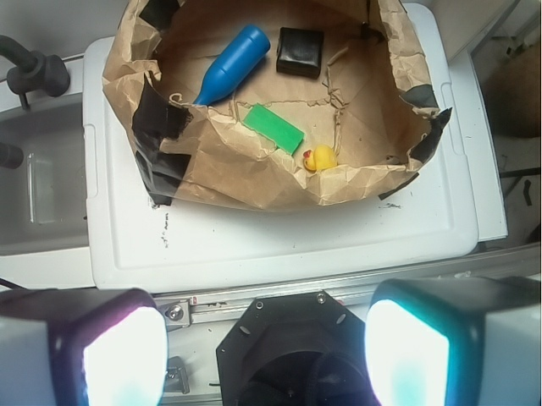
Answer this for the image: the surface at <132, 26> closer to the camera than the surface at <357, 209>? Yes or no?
Yes.

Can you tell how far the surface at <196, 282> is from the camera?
287 mm.

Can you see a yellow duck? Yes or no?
Yes.

